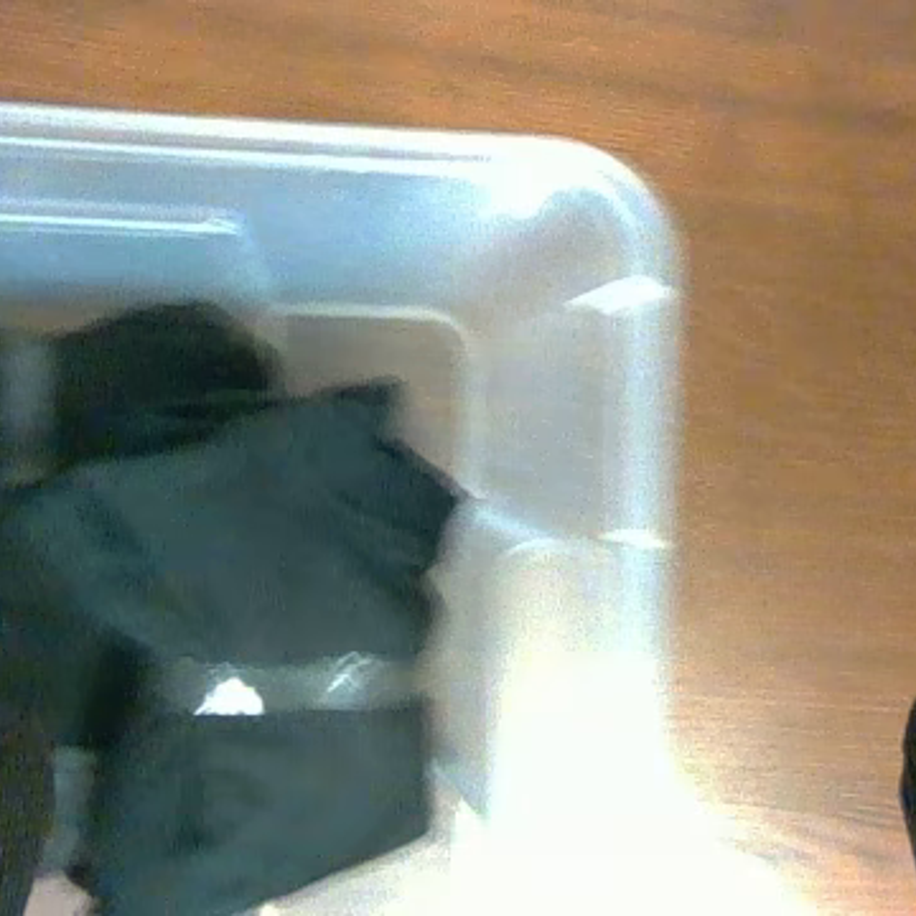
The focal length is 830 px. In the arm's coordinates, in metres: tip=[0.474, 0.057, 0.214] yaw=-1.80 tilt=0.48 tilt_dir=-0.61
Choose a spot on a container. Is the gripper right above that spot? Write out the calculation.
Container: at (436, 258)
Spot straight below the gripper: (351, 587)
Offset right in the picture: about 0.025 m
Offset up in the picture: about 0.095 m
Picture right, in the arm's axes = (cos(yaw), sin(yaw)) = (cos(-1.80), sin(-1.80)) = (-0.227, -0.974)
Picture up, in the arm's axes = (-sin(yaw), cos(yaw)) = (0.974, -0.227)
Move = offset right * picture right + offset up * picture up = 0.025 * (-0.227, -0.974) + 0.095 * (0.974, -0.227) = (0.087, -0.046) m
Target = tip + move = (0.474, 0.057) + (0.087, -0.046) = (0.561, 0.011) m
Length of the move = sqrt(0.087^2 + (-0.046)^2) = 0.098 m
Lined up (within 0.02 m)? 0.098 >= 0.02, so no
